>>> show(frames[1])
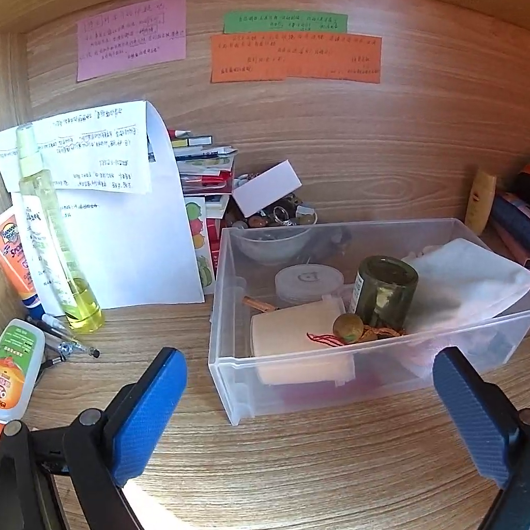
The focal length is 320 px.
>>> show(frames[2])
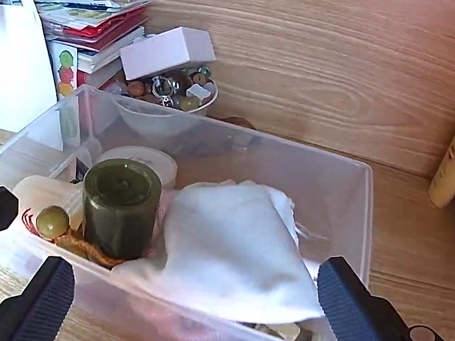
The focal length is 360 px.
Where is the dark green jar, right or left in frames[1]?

Right.

